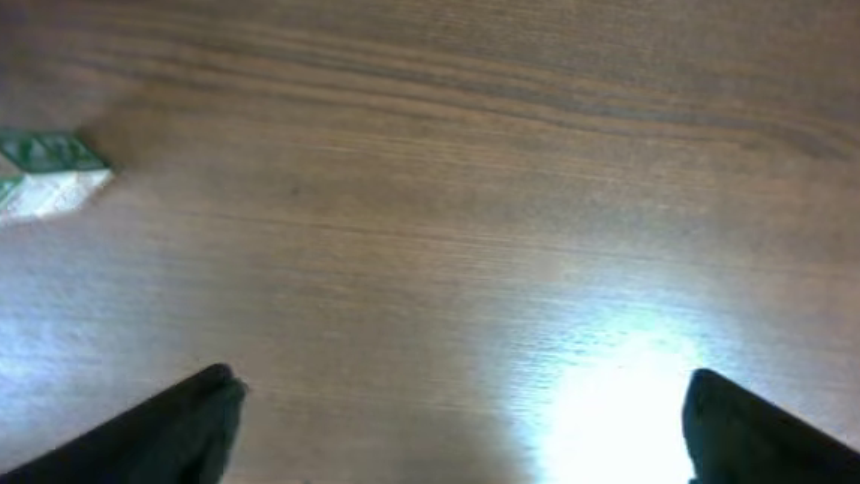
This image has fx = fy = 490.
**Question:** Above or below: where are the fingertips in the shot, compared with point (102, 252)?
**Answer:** below

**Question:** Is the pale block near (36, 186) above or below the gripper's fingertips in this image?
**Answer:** above

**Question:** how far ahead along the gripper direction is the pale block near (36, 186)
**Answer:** 0.131 meters

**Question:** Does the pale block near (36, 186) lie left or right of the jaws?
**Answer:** left

